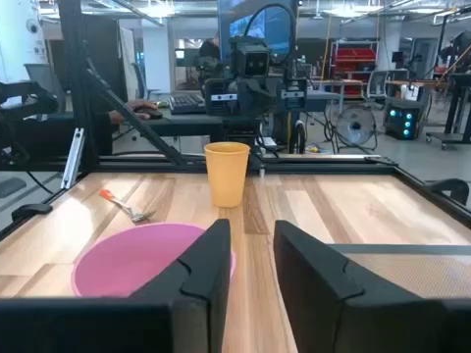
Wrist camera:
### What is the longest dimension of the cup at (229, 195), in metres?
0.121 m

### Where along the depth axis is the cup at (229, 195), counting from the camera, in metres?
0.574 m

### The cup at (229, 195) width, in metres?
0.067 m

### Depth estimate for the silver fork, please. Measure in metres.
0.546 m

